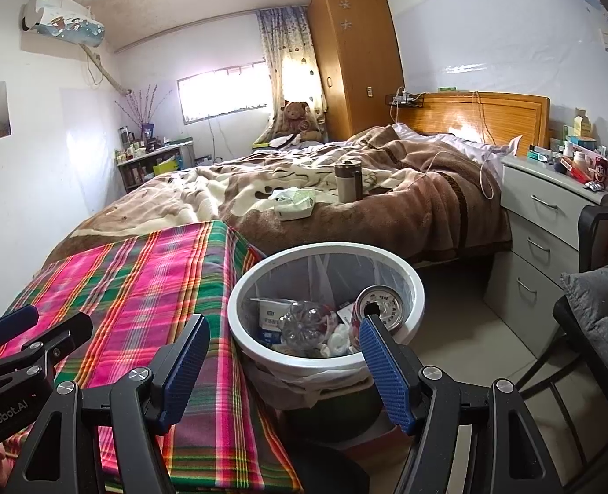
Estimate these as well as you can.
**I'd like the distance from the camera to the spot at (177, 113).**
237.8cm

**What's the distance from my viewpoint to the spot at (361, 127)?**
198.9cm

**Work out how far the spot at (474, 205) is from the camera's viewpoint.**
73.3cm

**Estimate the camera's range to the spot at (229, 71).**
229.3cm

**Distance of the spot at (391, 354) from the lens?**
8.9cm

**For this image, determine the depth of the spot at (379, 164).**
118.6cm

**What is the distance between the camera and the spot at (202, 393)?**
20.4cm

